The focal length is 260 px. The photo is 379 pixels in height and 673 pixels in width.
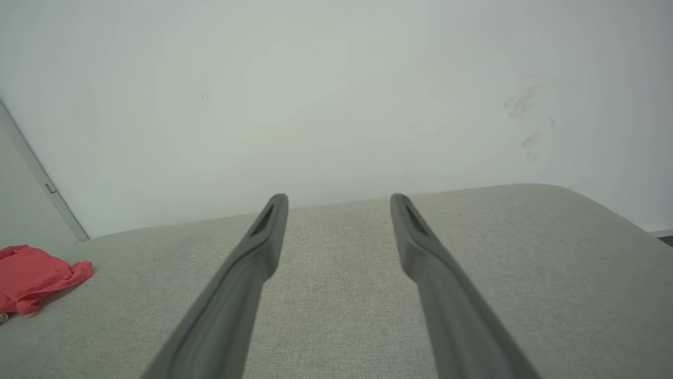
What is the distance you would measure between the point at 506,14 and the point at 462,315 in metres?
0.66

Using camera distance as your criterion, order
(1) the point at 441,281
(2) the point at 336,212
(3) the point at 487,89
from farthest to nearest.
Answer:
1. (3) the point at 487,89
2. (2) the point at 336,212
3. (1) the point at 441,281

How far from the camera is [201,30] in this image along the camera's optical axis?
57.0 cm

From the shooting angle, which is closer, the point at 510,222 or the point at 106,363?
the point at 106,363

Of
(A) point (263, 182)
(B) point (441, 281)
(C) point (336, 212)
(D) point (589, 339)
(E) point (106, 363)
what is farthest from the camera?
(A) point (263, 182)

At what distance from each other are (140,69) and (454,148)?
0.80 metres

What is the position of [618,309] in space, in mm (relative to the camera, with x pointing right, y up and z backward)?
(264, -114, -222)

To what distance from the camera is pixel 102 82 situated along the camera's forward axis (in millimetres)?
644

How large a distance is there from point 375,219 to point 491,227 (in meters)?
0.17

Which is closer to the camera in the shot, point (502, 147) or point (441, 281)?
point (441, 281)

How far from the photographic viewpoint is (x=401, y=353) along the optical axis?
0.741 feet

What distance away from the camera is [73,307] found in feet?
1.16

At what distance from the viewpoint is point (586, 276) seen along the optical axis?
260 mm

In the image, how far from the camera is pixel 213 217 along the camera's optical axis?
2.569 ft

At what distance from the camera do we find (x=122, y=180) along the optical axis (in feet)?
2.52

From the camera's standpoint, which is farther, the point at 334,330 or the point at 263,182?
the point at 263,182

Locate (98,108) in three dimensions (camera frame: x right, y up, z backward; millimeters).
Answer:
(-649, 215, -675)

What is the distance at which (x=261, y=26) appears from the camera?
55.4cm

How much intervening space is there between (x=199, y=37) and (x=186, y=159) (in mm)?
317

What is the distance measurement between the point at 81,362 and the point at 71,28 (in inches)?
30.30

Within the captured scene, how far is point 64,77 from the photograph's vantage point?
0.65 m

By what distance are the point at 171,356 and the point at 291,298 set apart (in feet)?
0.88

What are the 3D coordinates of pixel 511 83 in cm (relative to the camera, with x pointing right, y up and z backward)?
(38.4, 22.7, -54.9)
